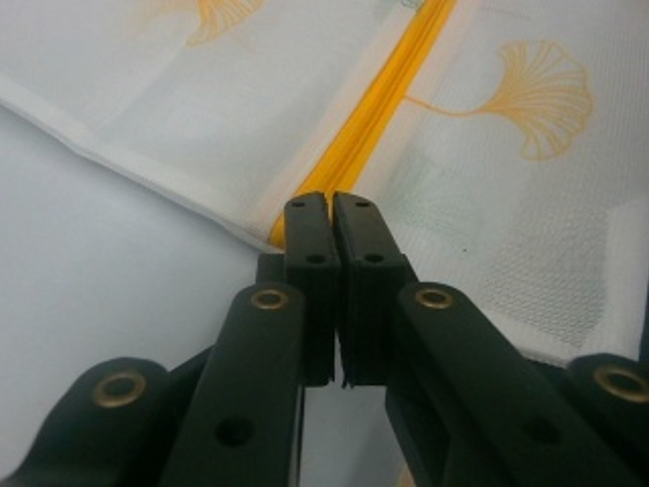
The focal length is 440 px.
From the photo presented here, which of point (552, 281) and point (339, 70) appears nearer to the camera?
point (552, 281)

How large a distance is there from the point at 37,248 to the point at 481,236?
5.26 inches

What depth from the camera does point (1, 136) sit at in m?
0.14

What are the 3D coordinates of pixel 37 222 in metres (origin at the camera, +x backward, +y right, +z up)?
(-0.130, -0.089, 0.007)

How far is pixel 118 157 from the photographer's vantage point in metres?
0.13

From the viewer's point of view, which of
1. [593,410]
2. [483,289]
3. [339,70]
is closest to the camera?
[593,410]

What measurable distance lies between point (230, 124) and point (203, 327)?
2.63 inches

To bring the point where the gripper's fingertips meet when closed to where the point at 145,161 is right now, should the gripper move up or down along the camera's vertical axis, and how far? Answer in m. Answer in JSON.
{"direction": "up", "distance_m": 0.028}

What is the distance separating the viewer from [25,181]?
137mm

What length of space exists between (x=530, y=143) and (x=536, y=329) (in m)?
0.07

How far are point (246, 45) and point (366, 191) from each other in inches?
2.81

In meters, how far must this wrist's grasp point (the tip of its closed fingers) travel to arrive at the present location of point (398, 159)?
0.05

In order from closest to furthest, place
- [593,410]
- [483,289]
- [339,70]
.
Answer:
[593,410], [483,289], [339,70]

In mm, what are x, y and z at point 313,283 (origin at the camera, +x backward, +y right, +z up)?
(-83, -2, -7)

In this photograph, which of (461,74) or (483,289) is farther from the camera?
(461,74)

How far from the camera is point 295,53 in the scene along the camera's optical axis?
15.8cm

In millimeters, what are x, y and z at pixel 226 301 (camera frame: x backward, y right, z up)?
(-122, -28, -16)

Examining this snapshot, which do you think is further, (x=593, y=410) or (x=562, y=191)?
(x=562, y=191)

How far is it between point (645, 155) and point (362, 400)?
124 millimetres

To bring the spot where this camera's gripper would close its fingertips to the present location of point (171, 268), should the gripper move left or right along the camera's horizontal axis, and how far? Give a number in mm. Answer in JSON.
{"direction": "left", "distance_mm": 48}

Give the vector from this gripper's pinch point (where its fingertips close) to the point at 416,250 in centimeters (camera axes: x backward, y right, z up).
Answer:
(-1.4, 2.3, 0.0)

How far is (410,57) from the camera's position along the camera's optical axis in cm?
16.4

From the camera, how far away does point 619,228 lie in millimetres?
140

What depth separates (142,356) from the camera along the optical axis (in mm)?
113

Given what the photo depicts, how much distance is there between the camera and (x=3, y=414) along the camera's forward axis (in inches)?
4.11

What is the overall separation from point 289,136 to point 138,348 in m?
0.08

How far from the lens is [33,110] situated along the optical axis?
0.456 ft
